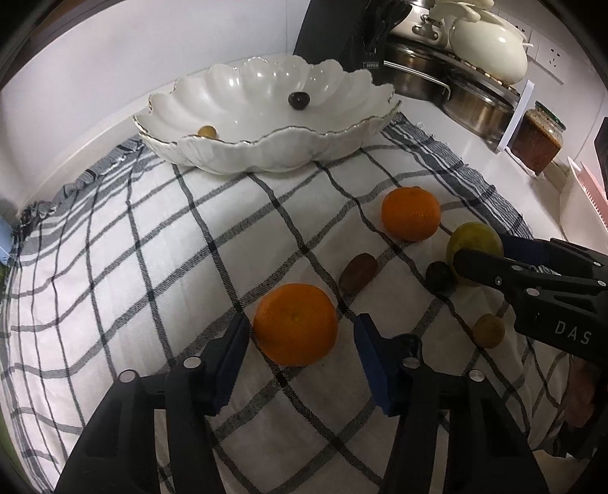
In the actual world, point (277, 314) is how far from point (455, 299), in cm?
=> 13.3 centimetres
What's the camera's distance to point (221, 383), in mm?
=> The depth is 69 millimetres.
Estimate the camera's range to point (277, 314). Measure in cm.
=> Around 10.9 centimetres.
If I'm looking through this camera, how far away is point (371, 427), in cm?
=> I'd say 10.6 centimetres.
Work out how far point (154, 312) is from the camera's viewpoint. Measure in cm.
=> Approximately 13.8 centimetres.
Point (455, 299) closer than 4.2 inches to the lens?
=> No.
